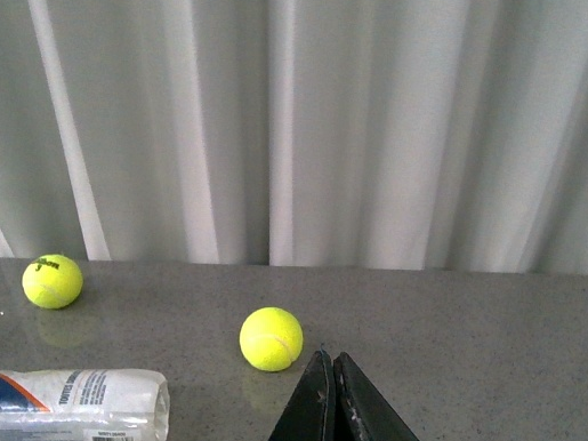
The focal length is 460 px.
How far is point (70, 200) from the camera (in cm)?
66.5
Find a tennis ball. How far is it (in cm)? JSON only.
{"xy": [272, 336], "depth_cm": 46.3}
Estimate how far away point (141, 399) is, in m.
0.363
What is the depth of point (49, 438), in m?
0.360
